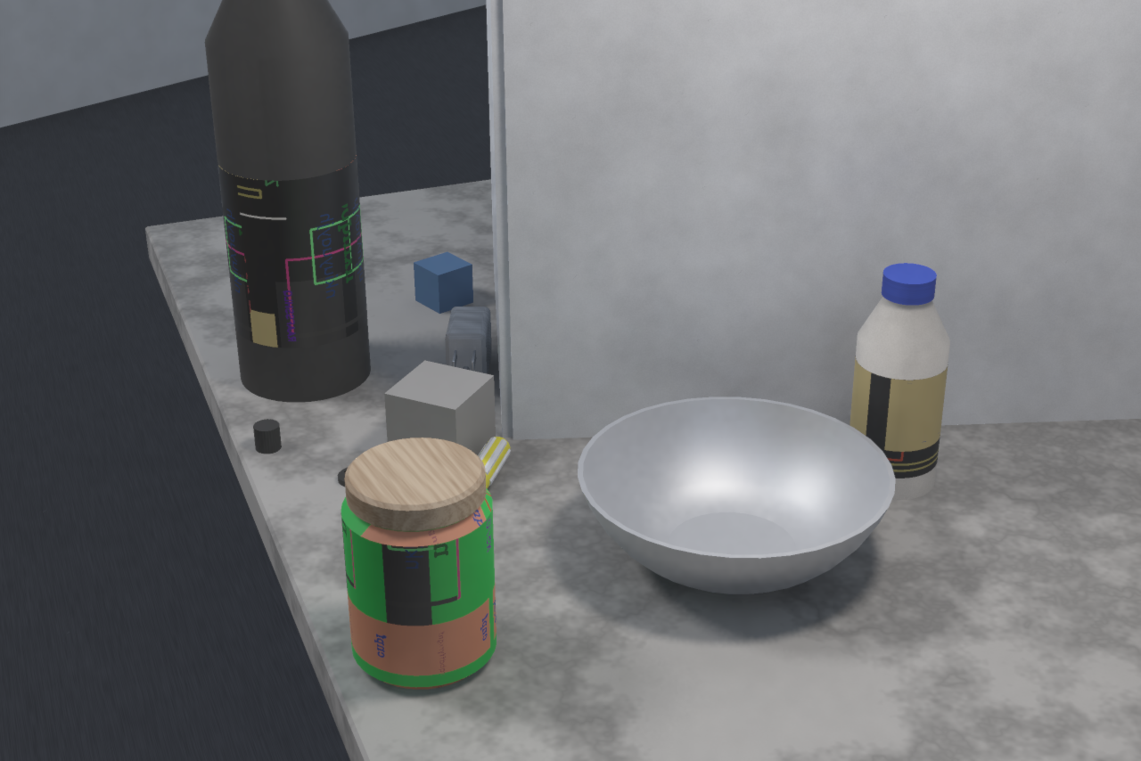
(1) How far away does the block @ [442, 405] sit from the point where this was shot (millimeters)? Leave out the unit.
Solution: 1002
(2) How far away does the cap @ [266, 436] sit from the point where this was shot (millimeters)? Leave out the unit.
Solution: 1044
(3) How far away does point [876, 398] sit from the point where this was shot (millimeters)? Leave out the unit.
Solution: 973
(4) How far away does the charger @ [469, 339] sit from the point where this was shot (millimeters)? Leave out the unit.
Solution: 1113
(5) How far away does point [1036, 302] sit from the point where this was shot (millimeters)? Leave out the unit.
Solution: 1042
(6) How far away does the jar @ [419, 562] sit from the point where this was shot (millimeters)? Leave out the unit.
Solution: 799
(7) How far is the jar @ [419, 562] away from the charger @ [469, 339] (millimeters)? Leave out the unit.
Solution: 335
